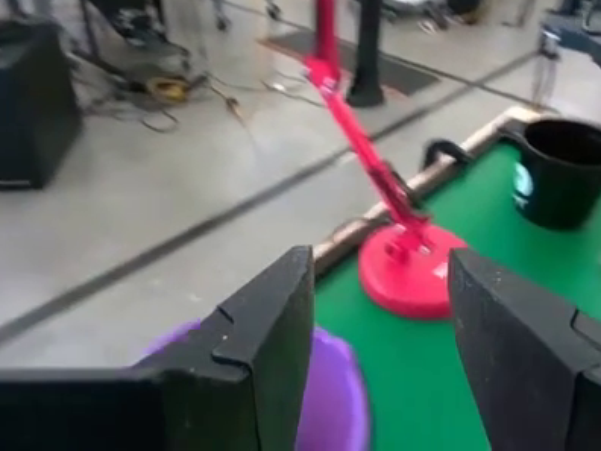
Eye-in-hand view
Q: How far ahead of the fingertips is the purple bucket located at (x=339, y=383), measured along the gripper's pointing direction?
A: 18.0 cm
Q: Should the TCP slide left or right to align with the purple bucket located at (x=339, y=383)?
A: left
